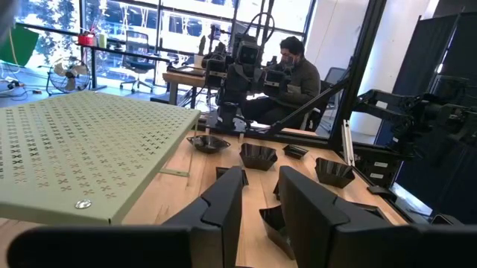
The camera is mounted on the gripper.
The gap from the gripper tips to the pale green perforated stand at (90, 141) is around 0.214 meters.
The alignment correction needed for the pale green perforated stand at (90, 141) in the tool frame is 0.165 meters left and 0.034 meters down.
